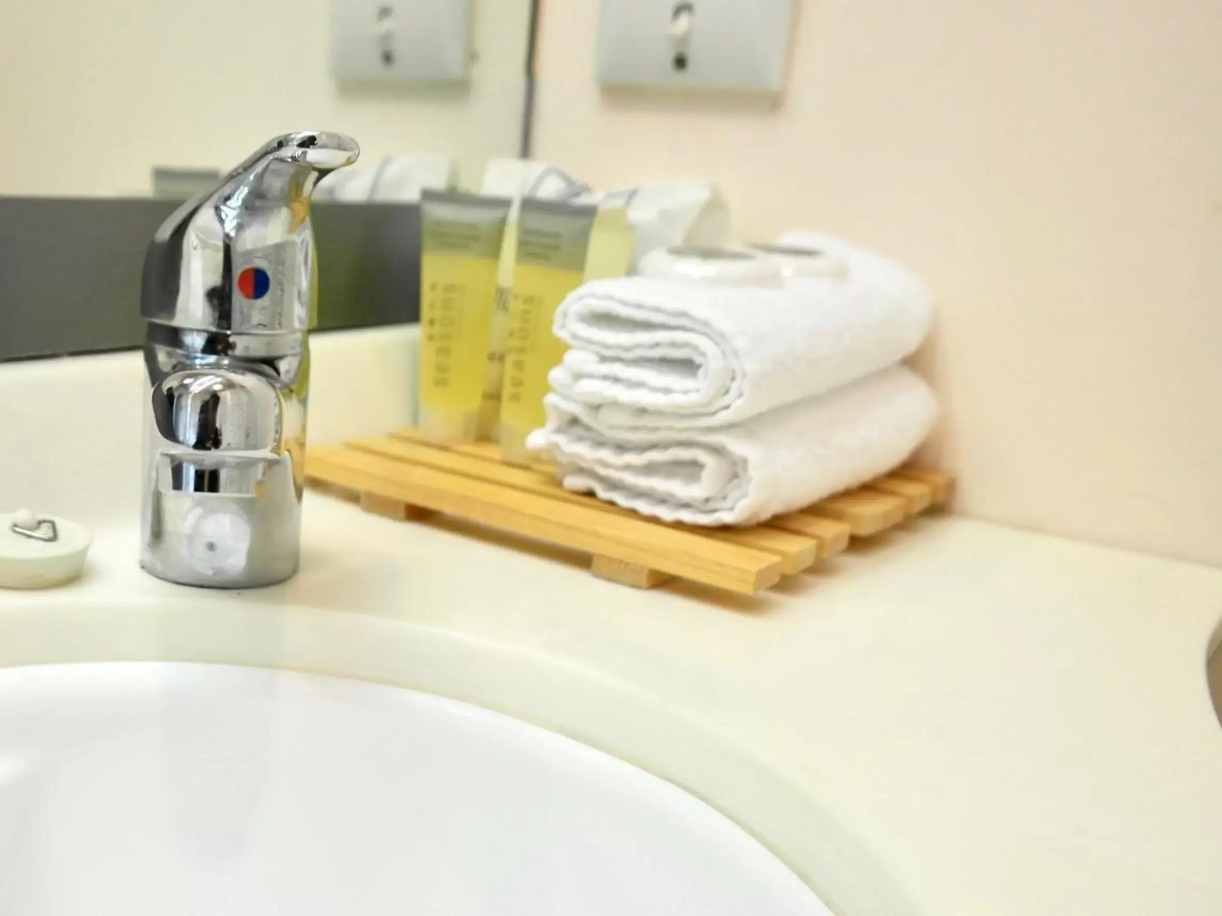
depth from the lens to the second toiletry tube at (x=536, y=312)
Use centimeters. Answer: 66.4 centimeters
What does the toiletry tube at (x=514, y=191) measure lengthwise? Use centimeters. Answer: 12.8 centimeters
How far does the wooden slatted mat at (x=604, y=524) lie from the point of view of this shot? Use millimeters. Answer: 572 millimeters
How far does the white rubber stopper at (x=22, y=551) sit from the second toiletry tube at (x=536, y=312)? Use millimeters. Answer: 245 millimeters
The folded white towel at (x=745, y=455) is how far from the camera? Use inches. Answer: 22.3 inches
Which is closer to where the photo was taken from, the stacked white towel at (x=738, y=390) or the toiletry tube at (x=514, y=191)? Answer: the stacked white towel
